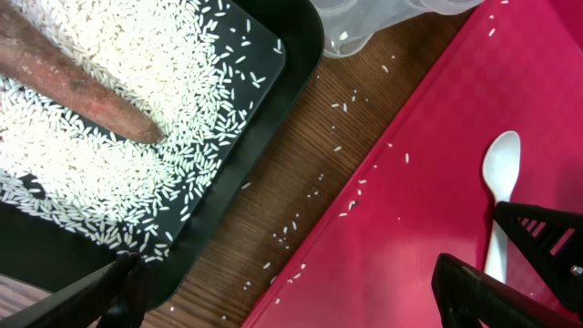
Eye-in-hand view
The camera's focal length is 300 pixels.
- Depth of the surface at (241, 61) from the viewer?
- 18.2 cm.
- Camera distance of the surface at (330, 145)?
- 20.9 cm.
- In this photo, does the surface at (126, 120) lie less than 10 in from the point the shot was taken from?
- Yes.
